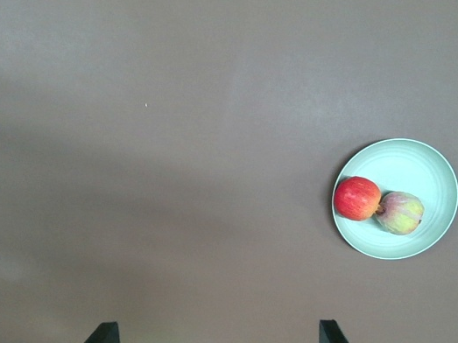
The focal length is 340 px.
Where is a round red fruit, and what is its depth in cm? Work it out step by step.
Location: (357, 196)
Endpoints: (336, 188), (376, 208)
Apparent span = √((376 − 336)² + (208 − 188)²) = 45 px
Actual span ≈ 7.5 cm
Distance = focal length × actual span ÷ apparent span = 340 × 7.5 ÷ 45 = 56.7 cm
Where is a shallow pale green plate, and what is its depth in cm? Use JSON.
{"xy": [408, 165], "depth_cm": 62.1}
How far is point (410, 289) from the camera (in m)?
0.669
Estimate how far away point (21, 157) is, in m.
0.675
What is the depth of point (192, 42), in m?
0.607
